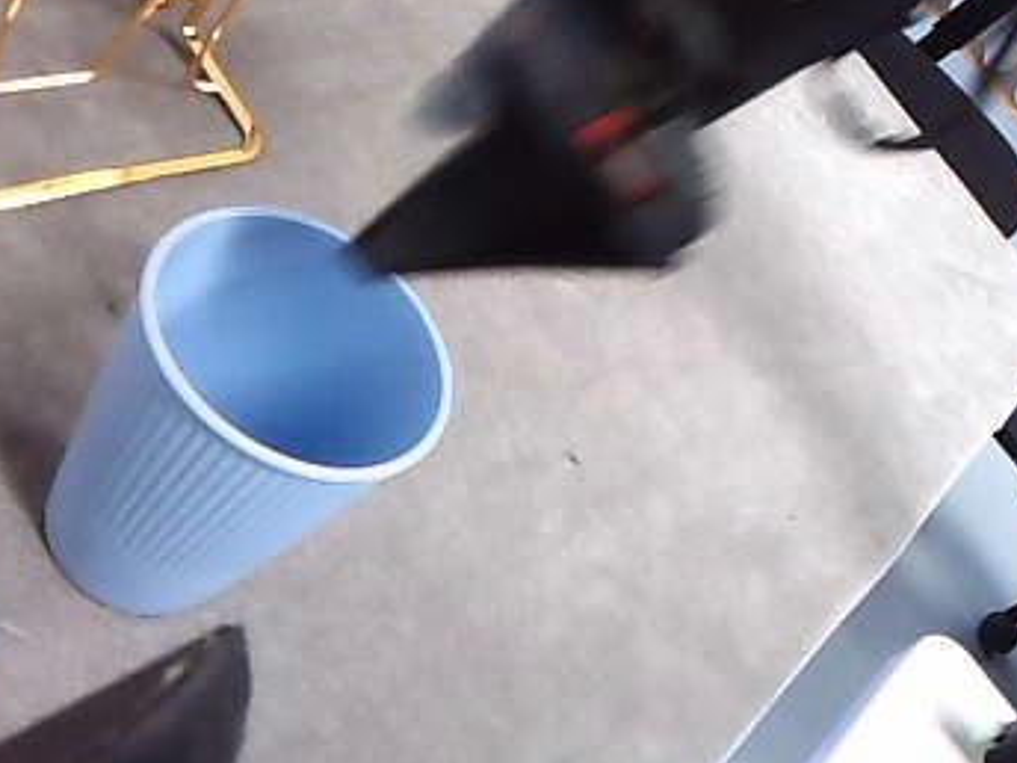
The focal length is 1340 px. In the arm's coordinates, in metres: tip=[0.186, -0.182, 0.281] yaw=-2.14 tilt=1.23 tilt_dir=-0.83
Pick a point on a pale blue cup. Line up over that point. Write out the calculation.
Pale blue cup: at (276, 377)
Spot straight below the gripper: below the picture
Offset right in the picture ≈ -0.004 m
Offset up in the picture ≈ 0.205 m
Picture right, in the arm's axes = (cos(yaw), sin(yaw)) = (cos(-2.14), sin(-2.14)) = (-0.539, -0.842)
Picture up, in the arm's axes = (-sin(yaw), cos(yaw)) = (0.842, -0.539)
Move = offset right · picture right + offset up · picture up = -0.004 · (-0.539, -0.842) + 0.205 · (0.842, -0.539) = (0.175, -0.107) m
New position = tip + move = (0.186, -0.182) + (0.175, -0.107) = (0.361, -0.289) m
Length of the move = √(0.175² + (-0.107)²) = 0.205 m
Lined up to begin with (within 0.02 m)? 0.205 ≥ 0.02, so no
